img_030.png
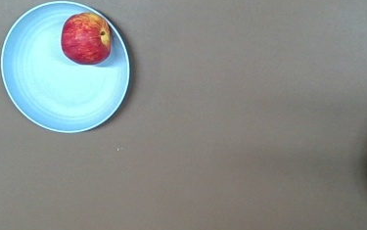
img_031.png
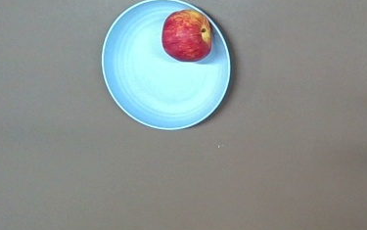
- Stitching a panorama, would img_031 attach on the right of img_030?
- No.
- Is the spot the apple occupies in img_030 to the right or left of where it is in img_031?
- Left.
